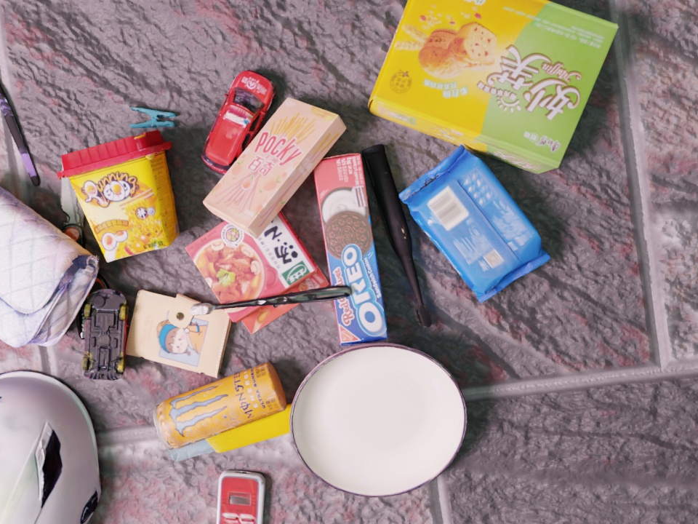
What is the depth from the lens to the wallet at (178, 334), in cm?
78.7
